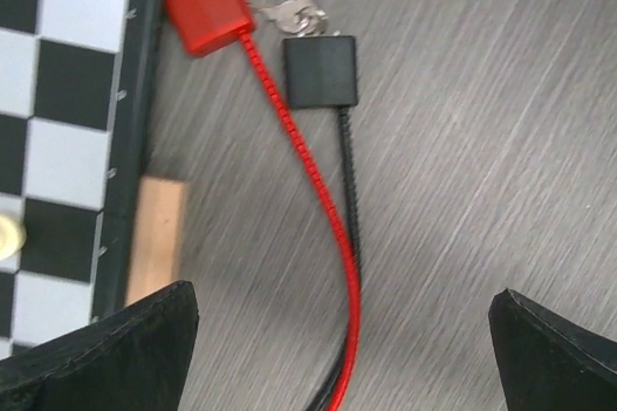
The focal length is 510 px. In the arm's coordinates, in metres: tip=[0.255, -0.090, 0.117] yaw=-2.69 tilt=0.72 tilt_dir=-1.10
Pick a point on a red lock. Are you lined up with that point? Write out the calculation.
Red lock: at (206, 7)
Going straight down, the gripper lands at: (350, 243)
Error right in the image ≈ -0.064 m
Error up in the image ≈ 0.107 m
Image right, in the arm's axes = (cos(yaw), sin(yaw)) = (cos(-2.69), sin(-2.69)) = (-0.900, -0.436)
Image up, in the arm's axes = (-sin(yaw), cos(yaw)) = (0.436, -0.900)
Move = error right × image right + error up × image up = -0.064 × (-0.900, -0.436) + 0.107 × (0.436, -0.900) = (0.104, -0.068) m
Target = tip + move = (0.255, -0.090) + (0.104, -0.068) = (0.359, -0.158) m
Distance to move = √(0.104² + (-0.068)²) = 0.124 m
Lined up (within 0.02 m)? 0.124 ≥ 0.02, so no
